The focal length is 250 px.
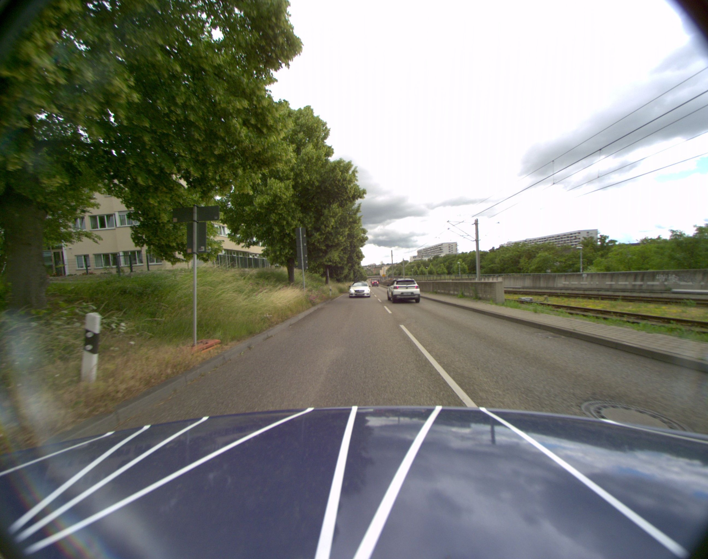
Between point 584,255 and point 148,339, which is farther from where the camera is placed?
point 584,255

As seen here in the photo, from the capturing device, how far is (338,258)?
29648 mm

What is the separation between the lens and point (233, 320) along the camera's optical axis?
22.9 feet

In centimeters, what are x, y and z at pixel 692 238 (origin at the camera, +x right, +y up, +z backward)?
(2528, 330, -1865)

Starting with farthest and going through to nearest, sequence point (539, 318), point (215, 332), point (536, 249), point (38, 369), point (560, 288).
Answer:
1. point (536, 249)
2. point (560, 288)
3. point (539, 318)
4. point (215, 332)
5. point (38, 369)

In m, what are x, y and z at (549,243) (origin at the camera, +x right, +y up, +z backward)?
(57.59, 11.55, -73.55)

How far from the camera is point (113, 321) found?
6.43 m

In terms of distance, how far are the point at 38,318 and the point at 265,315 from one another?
15.1 feet

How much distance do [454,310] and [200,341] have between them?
35.4 feet

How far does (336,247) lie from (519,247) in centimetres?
7852

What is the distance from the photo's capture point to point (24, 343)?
13.6 ft

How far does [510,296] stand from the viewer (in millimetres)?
22625

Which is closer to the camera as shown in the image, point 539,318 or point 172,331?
point 172,331

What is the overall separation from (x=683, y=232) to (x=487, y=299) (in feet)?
72.1

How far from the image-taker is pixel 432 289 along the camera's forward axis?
2249cm

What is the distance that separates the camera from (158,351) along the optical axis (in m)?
4.79

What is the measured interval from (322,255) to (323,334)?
11347 mm

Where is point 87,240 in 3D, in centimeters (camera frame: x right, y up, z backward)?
(-1219, 192, -1131)

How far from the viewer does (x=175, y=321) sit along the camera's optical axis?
6.39 metres

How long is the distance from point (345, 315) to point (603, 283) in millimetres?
20164

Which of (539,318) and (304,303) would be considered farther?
(304,303)

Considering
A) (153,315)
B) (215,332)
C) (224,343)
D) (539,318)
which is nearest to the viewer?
(224,343)

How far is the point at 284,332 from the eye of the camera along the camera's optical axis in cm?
810
